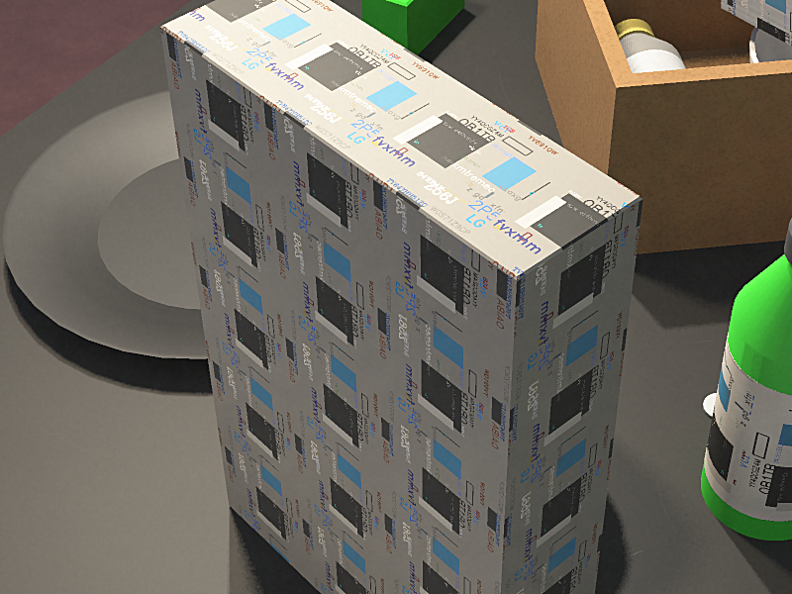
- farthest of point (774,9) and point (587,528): Point (774,9)
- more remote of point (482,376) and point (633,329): Point (633,329)
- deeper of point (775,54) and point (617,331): Point (775,54)
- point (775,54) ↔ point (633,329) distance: 24.5 centimeters
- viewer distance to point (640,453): 78.5 centimeters
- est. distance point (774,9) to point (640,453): 29.3 centimeters
